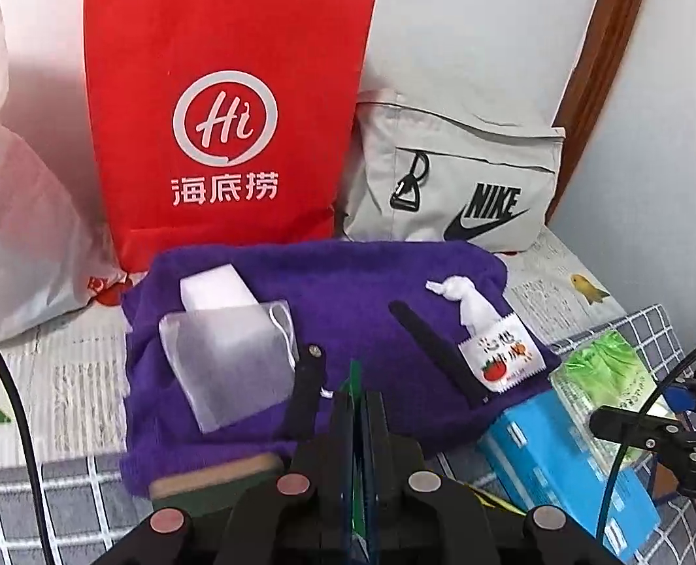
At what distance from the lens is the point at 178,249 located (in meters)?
0.347

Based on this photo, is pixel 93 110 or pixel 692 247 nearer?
pixel 93 110

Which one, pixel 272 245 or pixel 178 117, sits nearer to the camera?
pixel 178 117

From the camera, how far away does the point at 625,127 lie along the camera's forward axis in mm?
554

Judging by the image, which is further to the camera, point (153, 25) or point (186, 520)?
point (153, 25)

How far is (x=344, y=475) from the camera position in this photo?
76 millimetres

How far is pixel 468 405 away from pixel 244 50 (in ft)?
1.116

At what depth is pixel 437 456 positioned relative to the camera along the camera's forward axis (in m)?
0.287

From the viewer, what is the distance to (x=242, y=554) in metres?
0.052

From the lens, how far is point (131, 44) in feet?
0.732

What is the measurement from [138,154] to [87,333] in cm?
16.2

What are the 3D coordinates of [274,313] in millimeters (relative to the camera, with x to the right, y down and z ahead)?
(-59, 24, 317)

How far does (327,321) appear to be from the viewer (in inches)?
14.35

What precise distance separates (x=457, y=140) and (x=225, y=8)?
27.7cm

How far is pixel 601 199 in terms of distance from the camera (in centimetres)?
63.8

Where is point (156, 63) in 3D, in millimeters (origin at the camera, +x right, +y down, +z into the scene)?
(-142, -164, 242)

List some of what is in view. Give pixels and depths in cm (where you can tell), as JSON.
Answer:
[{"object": "purple towel", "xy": [360, 306], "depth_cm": 38.7}, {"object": "red paper bag", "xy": [229, 123], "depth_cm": 29.8}, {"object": "grey Nike bag", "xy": [458, 188], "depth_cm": 42.2}, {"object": "thin green flat packet", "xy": [355, 381]}, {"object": "mesh pouch", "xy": [229, 358]}, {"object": "white knotted sachet", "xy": [491, 345], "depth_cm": 35.4}]

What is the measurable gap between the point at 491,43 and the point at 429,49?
0.113 m
